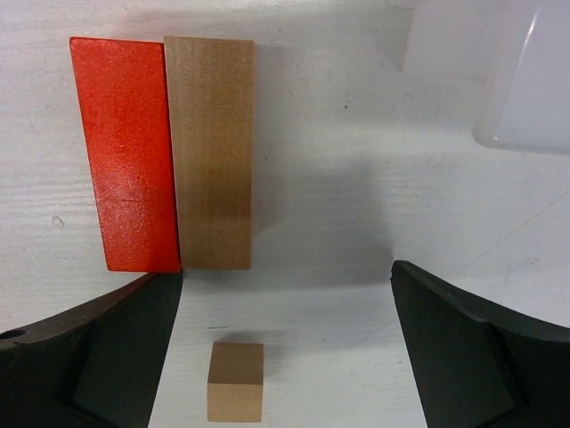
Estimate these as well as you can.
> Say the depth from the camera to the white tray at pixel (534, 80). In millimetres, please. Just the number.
52
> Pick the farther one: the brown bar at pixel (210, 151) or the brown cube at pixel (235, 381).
brown cube
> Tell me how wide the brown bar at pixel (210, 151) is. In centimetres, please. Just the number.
2.4
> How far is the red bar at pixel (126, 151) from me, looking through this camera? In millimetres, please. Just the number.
105
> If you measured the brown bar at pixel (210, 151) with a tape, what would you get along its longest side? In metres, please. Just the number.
0.073
